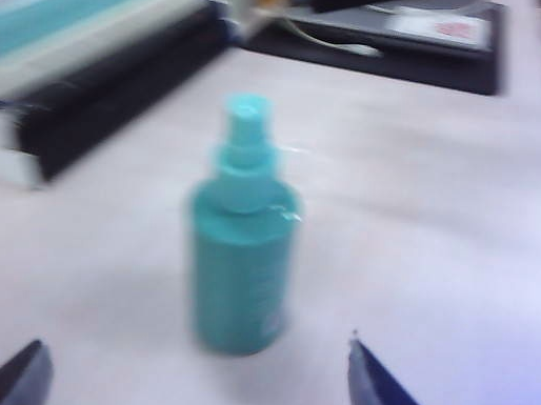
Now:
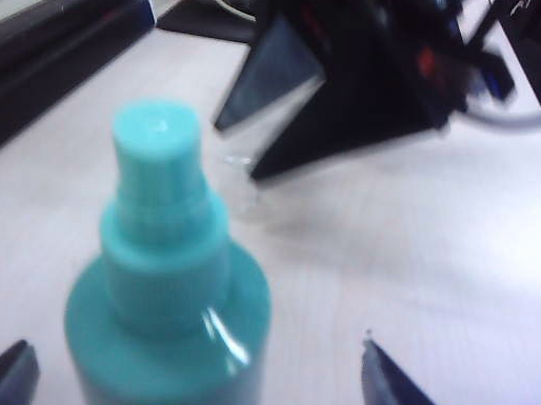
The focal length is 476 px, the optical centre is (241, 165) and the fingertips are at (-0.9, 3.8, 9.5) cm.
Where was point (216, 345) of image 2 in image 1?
[266, 223]
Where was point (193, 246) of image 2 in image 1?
[260, 168]
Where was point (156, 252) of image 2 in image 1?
[243, 170]
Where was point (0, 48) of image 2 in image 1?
[127, 57]
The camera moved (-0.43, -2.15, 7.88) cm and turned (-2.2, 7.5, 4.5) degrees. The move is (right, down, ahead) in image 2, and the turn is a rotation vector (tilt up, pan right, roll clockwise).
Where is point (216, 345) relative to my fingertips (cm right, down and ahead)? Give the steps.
In image 1: (266, 223)
Lens distortion: small
With the camera's turn undone = (266, 223) rotated by (2.2, -7.5, -4.5) degrees = (207, 205)
Parallax in y = 205 − 345 = -140 px
Pixels from centre = 205 − 165 = 40 px
Depth = (focal length × move down − pixels from centre × move ahead) / parallax = (476 × (-2.15) − 40 × 7.88) / (-140) = (-1023.4 − 315.2) / (-140) = -1338.6 / (-140) = 9.6 cm
Right of the camera = (x − centre x) × depth / focal length = (216 − 241) × 9.6 / 476 = -0.5 cm
Down from the camera = (y − centre y) × depth / focal length = (345 − 165) × 9.6 / 476 = 3.6 cm
Offset = (right, down, depth) − fingertips = (-0.5, 3.6, 9.6) − (-0.9, 3.8, 9.5) = (0.4, -0.2, 0.1) cm
Would the fingertips close on that exact spot? yes
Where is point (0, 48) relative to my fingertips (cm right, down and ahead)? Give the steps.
In image 1: (127, 57)
Lens distortion: small
With the camera's turn undone = (127, 57) rotated by (2.2, -7.5, -4.5) degrees = (48, 45)
Parallax in x = 48 − 0 = 48 px
Pixels from centre = 48 − 241 = -193 px
Depth = (focal length × move right − pixels from centre × move ahead) / parallax = (476 × (-0.43) − (-193) × 7.88) / 48 = (-204.68 − (-1520.84)) / 48 = 1316.16 / 48 = 27.4 cm
Right of the camera = (x − centre x) × depth / focal length = (0 − 241) × 27.4 / 476 = -13.9 cm
Down from the camera = (y − centre y) × depth / focal length = (48 − 165) × 27.4 / 476 = -6.7 cm
Offset = (right, down, depth) − fingertips = (-13.9, -6.7, 27.4) − (-0.9, 3.8, 9.5) = (-13.0, -10.5, 17.9) cm
Would the fingertips close on that exact spot? no
